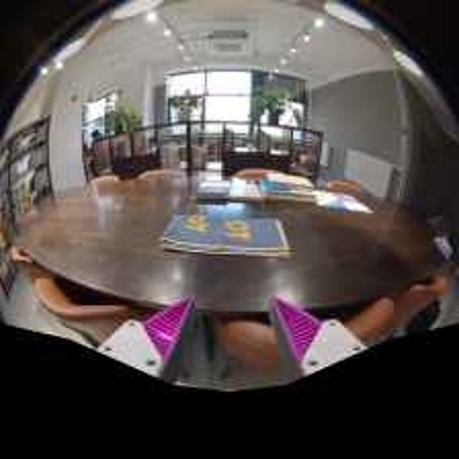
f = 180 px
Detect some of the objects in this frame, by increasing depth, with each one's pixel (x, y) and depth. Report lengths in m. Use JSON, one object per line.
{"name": "stacked book", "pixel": [275, 187], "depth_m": 0.824}
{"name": "stacked book", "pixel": [210, 189], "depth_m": 0.837}
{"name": "brown leather chair", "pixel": [337, 185], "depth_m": 1.174}
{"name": "brown leather chair", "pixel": [248, 173], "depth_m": 1.196}
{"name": "brown leather chair", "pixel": [162, 173], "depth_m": 1.203}
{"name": "green potted plant", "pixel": [273, 103], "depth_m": 1.537}
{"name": "green potted plant", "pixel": [126, 117], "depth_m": 1.662}
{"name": "green potted plant", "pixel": [185, 103], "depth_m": 1.726}
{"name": "stacked book", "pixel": [265, 142], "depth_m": 1.732}
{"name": "white radiator", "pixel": [373, 175], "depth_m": 2.281}

